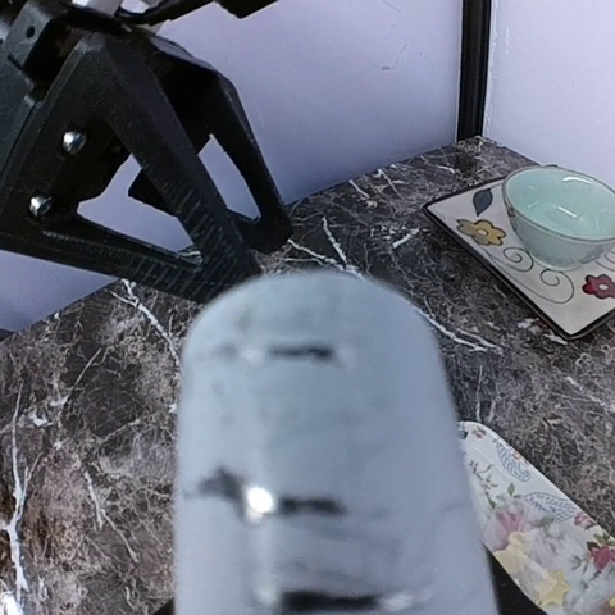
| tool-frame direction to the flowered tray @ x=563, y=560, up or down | down |
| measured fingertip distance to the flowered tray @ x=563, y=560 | 194mm |
